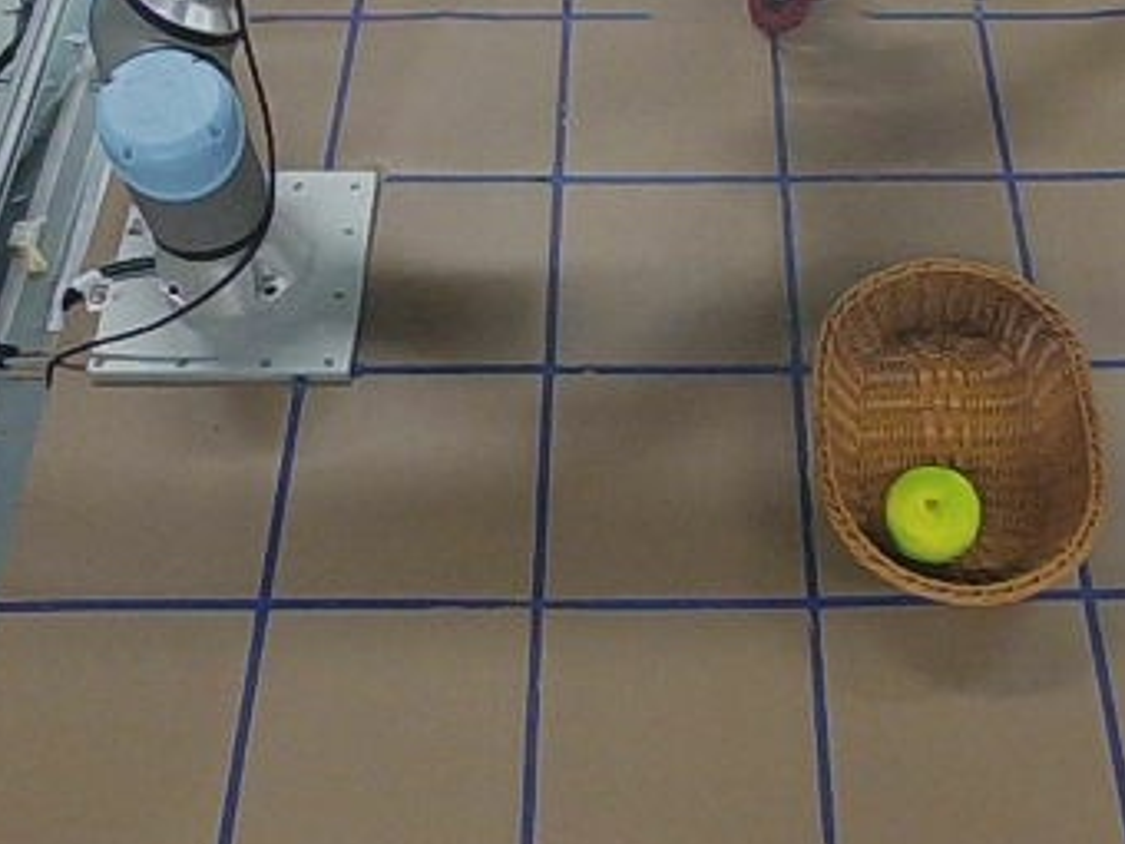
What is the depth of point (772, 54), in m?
1.39
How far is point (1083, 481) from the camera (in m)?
1.05
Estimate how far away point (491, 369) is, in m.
1.18
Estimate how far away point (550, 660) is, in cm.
103.5
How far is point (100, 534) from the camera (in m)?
1.09
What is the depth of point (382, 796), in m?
0.98
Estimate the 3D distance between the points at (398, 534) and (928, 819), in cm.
51.3
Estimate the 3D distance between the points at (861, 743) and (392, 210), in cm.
71.6
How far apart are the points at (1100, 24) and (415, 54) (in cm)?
78.5
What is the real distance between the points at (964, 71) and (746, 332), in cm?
43.2
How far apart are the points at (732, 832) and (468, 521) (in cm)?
35.8
